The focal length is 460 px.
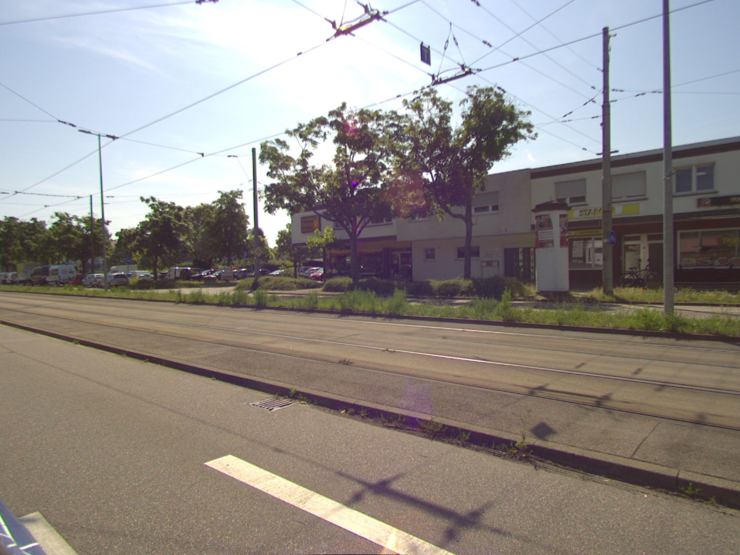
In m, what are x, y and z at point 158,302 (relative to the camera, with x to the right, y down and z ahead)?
(-10.33, 1.16, 22.24)

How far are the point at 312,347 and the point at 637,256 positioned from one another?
2485 cm

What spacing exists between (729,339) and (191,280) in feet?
172

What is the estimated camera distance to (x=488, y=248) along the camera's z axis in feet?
105

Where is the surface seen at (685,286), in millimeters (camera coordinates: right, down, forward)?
(14420, 378, 21504)

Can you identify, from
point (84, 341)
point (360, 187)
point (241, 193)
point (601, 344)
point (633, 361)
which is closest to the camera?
point (633, 361)

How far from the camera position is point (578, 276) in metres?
28.4

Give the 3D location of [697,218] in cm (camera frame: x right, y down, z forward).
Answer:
(1644, -290, 2367)

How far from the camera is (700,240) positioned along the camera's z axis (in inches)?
1126

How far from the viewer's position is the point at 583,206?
26.3 meters

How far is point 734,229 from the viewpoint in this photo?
23.7 meters

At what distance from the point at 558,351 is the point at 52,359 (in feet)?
30.4

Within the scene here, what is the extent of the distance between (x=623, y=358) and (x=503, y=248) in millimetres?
25219

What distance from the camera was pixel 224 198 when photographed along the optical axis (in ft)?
160

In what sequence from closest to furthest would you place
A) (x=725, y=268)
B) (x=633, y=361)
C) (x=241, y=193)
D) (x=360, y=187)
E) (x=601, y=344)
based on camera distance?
(x=633, y=361)
(x=601, y=344)
(x=725, y=268)
(x=360, y=187)
(x=241, y=193)

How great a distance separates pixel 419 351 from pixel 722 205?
21709 mm

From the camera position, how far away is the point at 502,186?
95.7ft

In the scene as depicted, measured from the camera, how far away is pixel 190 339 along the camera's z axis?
1058 centimetres

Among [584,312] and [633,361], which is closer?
[633,361]

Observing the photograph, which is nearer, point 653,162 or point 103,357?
point 103,357

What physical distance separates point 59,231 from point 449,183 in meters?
59.4

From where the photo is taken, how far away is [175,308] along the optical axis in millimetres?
19691

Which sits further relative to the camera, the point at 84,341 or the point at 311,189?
the point at 311,189
